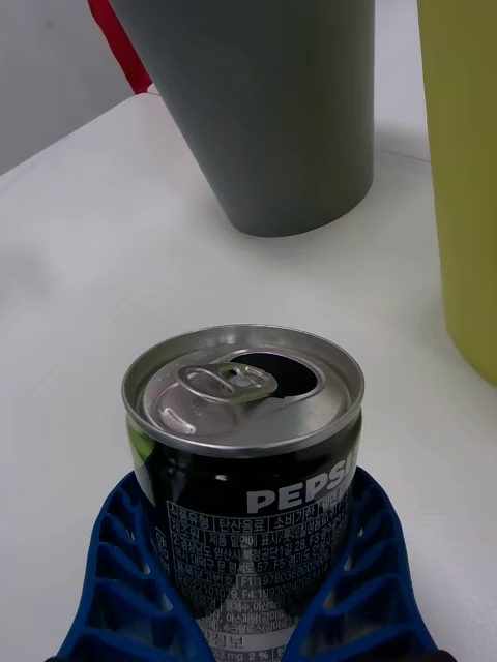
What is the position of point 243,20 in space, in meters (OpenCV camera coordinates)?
(0.000, -0.187, 0.239)

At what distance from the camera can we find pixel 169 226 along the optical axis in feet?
1.51

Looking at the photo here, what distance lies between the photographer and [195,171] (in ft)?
1.74

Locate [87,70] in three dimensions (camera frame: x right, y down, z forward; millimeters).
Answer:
(-408, -688, 1047)

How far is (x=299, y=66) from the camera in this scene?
26.7 centimetres

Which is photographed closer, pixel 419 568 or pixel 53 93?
pixel 419 568

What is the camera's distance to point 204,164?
1.164ft

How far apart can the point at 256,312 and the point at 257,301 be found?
13mm

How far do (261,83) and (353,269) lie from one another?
15.1 cm

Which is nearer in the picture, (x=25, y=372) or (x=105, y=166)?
(x=25, y=372)

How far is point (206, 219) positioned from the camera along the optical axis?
0.45 metres

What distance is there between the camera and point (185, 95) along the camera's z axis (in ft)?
0.96

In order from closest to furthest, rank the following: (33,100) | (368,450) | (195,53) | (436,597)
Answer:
(436,597)
(368,450)
(195,53)
(33,100)

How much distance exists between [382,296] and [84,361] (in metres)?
0.25

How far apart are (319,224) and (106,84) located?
1.01m

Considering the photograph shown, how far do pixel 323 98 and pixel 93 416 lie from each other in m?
0.29

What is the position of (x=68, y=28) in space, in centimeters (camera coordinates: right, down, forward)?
(-42.9, -75.0, 98.4)

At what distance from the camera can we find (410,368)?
25.6 centimetres

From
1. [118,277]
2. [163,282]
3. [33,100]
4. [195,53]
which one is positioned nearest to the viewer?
[195,53]

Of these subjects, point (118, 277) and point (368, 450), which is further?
point (118, 277)

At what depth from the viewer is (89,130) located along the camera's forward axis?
0.79m

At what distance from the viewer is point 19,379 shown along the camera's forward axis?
36.2 centimetres

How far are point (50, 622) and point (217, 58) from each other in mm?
348
